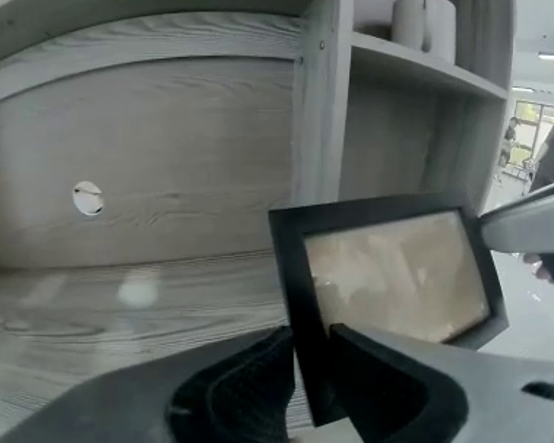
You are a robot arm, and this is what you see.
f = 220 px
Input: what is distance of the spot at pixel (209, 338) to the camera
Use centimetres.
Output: Estimated at 21.7 cm.
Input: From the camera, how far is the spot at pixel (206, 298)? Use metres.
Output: Depth: 0.266 m.
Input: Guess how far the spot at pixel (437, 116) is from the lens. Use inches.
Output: Maybe 11.4 in.
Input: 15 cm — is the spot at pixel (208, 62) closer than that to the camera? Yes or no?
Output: no
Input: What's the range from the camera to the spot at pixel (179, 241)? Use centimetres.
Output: Close to 32.5 cm.
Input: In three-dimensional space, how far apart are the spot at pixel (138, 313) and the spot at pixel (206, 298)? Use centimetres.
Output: The distance is about 8.6 cm.
